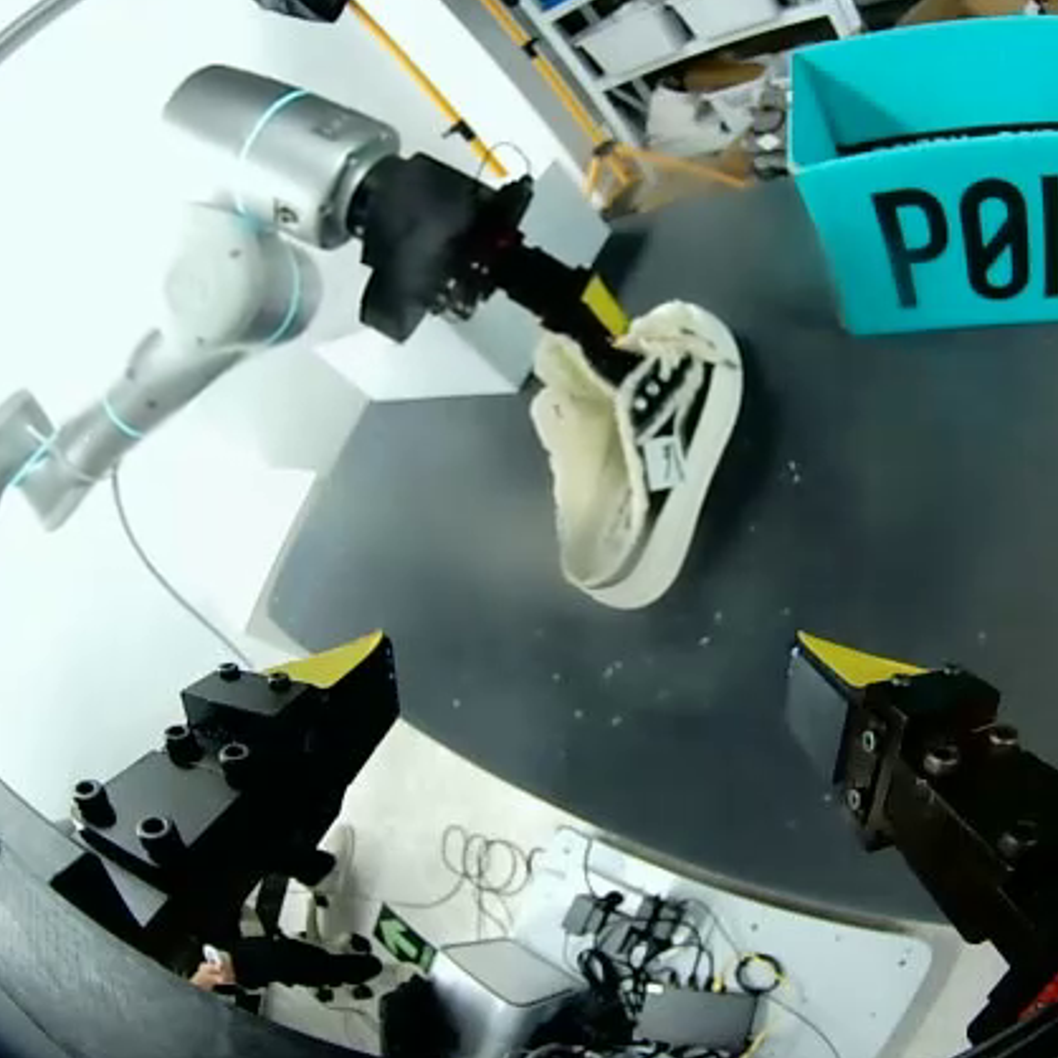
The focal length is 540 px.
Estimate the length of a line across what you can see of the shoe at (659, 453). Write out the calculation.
Real span ≈ 13.8 cm
Endpoints: (552, 475), (731, 439)
Apparent span = √((731 - 552)² + (475 - 439)²) = 183 px
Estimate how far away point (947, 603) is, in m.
0.247
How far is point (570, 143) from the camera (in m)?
2.165
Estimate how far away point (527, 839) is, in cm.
101.8
